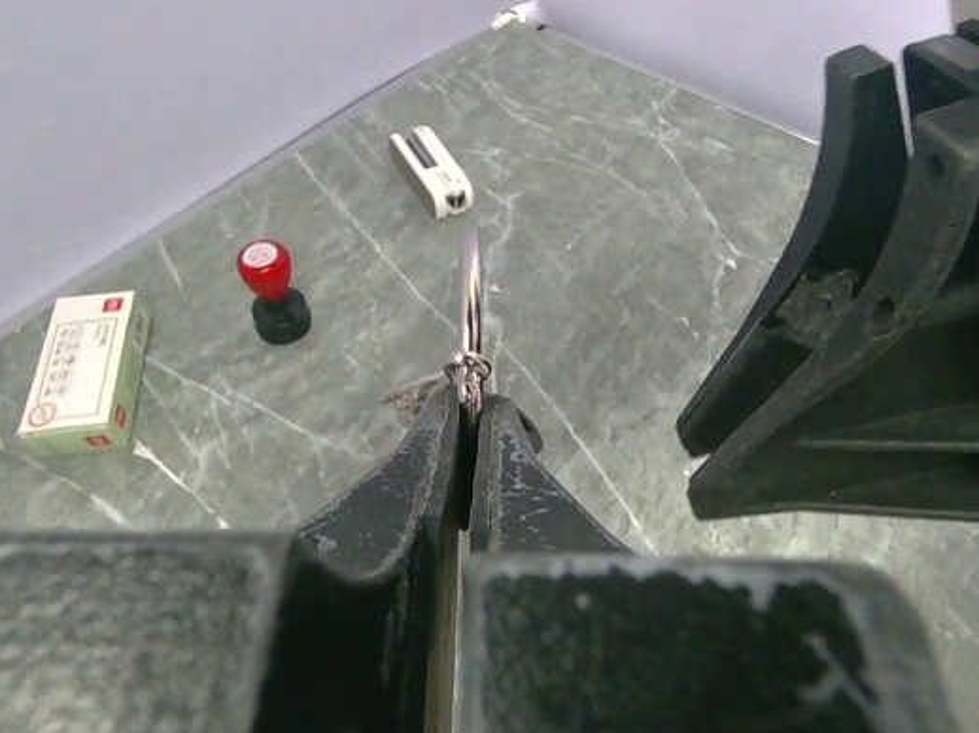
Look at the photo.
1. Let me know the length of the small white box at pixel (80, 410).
It comes to about 4.4 in.
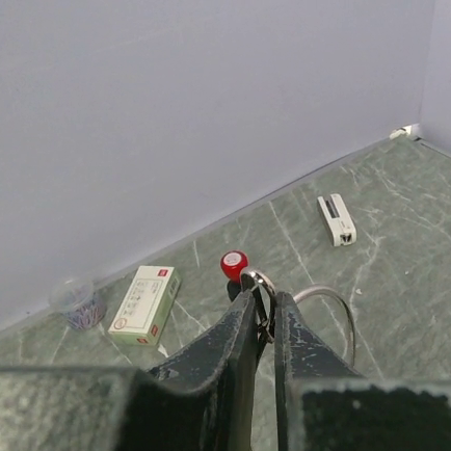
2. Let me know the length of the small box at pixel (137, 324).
It comes to about 4.5 in.
